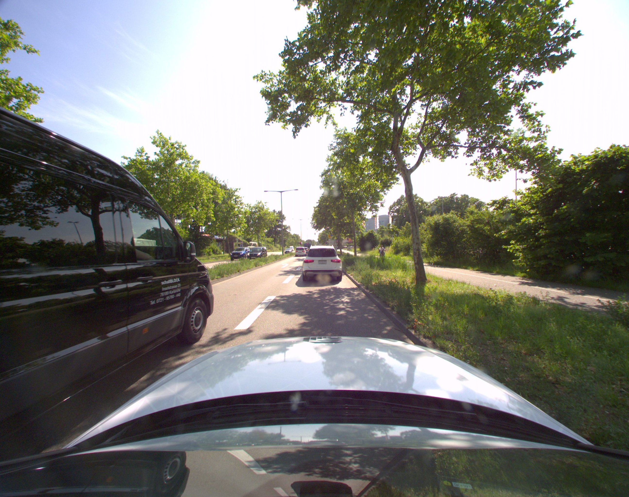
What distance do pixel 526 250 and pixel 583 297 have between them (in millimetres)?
4300

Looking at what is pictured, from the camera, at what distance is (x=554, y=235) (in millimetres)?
9748

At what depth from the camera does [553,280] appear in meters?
9.42

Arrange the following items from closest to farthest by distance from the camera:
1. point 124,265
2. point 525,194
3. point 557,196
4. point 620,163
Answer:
point 124,265 → point 620,163 → point 557,196 → point 525,194

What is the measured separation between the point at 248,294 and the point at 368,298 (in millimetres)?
3932

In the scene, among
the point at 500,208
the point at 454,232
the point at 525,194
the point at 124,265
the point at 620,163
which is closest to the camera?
the point at 124,265

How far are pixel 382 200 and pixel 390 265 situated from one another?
12.7 meters

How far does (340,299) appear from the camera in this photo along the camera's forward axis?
6.98m

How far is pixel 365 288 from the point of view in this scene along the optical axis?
7967 millimetres

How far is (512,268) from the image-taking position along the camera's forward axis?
488 inches

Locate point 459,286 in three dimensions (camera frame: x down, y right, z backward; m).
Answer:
(1.29, 4.58, -7.67)

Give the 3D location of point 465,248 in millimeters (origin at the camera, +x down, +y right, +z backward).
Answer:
(78, 10590, -17031)

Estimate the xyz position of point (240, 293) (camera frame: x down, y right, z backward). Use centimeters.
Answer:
(156, -265, -796)

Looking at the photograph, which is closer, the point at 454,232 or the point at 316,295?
the point at 316,295

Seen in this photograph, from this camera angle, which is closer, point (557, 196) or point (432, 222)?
point (557, 196)

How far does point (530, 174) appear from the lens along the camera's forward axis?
336 inches

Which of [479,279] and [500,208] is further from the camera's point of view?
[500,208]

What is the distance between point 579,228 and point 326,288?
10.2m

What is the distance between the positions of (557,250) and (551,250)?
0.16 m

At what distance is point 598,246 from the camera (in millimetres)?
8705

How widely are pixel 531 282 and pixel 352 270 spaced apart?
25.6 feet

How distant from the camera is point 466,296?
659cm

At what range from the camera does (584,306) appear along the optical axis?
562cm
